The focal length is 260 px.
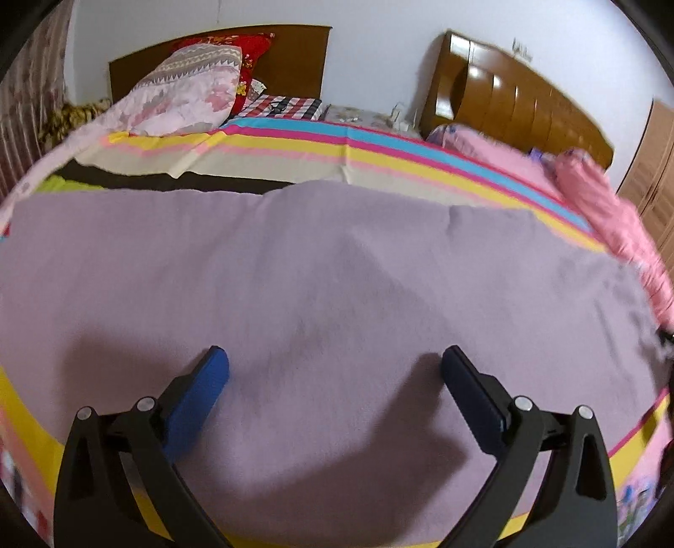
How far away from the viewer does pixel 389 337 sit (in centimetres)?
12.6

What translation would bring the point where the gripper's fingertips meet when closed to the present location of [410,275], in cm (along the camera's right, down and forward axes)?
(4.5, -3.6, 2.3)

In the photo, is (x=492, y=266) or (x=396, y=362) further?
(x=492, y=266)

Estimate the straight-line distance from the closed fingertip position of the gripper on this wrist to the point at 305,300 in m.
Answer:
0.028

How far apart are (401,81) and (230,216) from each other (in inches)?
56.01

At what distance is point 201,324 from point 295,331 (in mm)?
46

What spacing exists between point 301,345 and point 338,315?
2.5 centimetres

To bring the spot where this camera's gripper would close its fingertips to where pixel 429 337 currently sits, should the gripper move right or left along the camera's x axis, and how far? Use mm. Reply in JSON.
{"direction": "right", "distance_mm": 50}

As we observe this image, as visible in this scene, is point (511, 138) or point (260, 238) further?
point (511, 138)

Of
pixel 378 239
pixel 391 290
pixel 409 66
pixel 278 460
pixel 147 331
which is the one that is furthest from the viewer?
pixel 409 66

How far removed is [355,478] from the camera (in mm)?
83

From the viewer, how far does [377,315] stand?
5.24 inches

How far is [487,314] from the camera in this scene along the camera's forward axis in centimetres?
14.4

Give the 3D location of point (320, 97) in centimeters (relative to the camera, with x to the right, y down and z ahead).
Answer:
(-8.0, -97.6, 115.9)

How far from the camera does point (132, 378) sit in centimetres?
9.0

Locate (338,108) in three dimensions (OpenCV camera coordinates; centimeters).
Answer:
(1.5, -88.5, 114.9)

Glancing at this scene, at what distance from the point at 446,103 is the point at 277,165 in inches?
50.88

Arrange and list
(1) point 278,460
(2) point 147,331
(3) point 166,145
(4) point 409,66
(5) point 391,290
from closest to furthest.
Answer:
(1) point 278,460 < (2) point 147,331 < (5) point 391,290 < (3) point 166,145 < (4) point 409,66

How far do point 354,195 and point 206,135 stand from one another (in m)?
0.244

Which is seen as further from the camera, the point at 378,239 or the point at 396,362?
the point at 378,239

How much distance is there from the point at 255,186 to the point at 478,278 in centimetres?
19.4

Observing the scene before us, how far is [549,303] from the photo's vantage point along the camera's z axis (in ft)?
0.534

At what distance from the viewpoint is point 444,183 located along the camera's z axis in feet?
0.939

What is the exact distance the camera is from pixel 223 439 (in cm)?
8.5

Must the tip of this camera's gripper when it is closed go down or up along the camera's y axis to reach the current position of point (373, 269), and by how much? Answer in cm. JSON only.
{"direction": "up", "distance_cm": 4.0}

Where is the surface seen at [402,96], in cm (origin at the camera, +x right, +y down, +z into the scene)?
(36.5, -99.4, 113.7)

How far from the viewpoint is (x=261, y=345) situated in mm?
113
